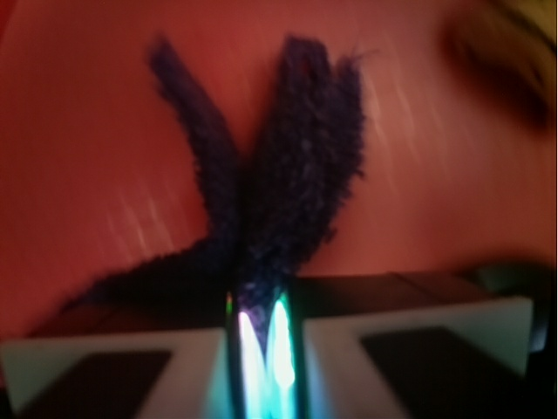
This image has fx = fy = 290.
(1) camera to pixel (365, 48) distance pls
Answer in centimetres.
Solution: The estimated depth of pixel (365, 48) from the camera is 8.3 cm.
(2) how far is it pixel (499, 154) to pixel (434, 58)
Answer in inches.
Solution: The actual distance between pixel (499, 154) and pixel (434, 58) is close to 1.5 in.
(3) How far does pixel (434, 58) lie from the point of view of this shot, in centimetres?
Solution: Looking through the camera, pixel (434, 58) is about 8.3 cm away.
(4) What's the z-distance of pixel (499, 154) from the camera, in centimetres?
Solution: Measured from the camera, pixel (499, 154) is 8.9 cm away.
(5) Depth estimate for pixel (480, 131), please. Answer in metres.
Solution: The depth of pixel (480, 131) is 0.087 m.
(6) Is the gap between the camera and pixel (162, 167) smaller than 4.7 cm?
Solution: no
